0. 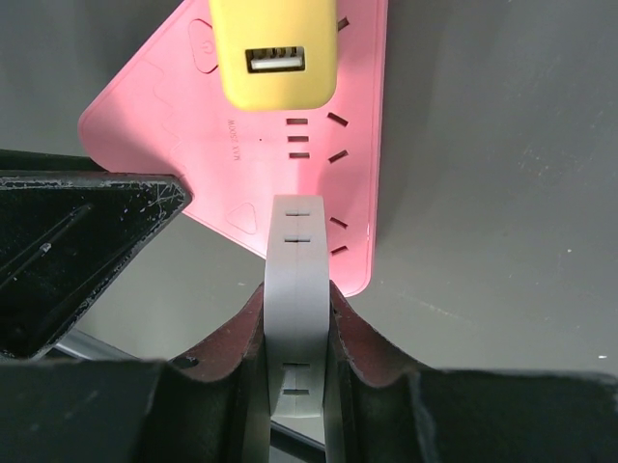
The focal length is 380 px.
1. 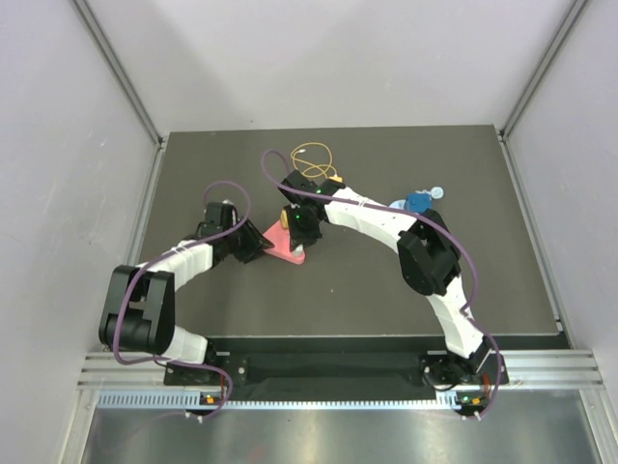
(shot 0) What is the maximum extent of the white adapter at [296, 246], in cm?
Approx. 6.9 centimeters
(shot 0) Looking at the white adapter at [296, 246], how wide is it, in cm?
Approx. 1.7 centimeters
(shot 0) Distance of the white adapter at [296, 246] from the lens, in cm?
Approx. 10.8 centimeters
